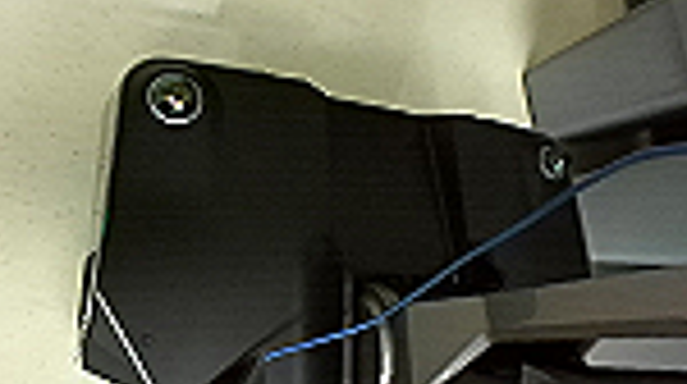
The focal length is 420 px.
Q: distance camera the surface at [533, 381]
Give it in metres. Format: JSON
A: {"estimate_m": 0.268}
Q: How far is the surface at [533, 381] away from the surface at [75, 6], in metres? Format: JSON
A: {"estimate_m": 0.814}
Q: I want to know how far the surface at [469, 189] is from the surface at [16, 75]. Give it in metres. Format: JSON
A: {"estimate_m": 0.699}
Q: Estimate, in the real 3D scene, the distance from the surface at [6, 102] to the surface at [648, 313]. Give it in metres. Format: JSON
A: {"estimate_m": 0.799}
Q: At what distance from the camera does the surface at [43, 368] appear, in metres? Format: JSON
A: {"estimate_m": 0.569}
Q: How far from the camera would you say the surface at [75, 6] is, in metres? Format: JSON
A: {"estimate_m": 0.673}
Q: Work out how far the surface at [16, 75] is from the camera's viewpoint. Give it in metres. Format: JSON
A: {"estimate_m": 0.624}
